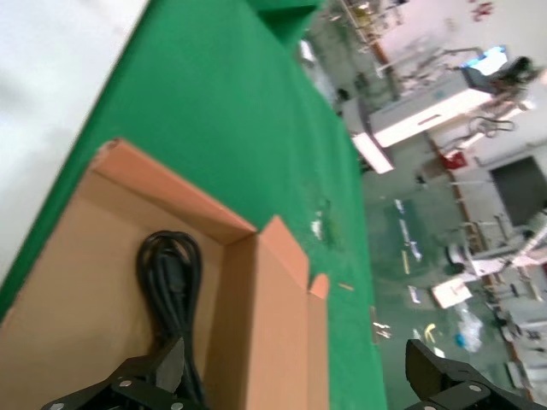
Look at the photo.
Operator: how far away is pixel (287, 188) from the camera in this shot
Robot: The camera sees pixel (287, 188) at a depth of 57.2 cm.
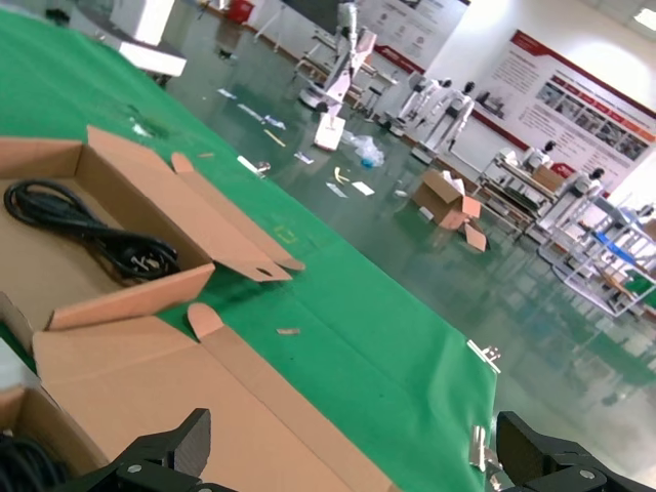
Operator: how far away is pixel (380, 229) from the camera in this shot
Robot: The camera sees pixel (380, 229) at a depth of 341.2 cm.
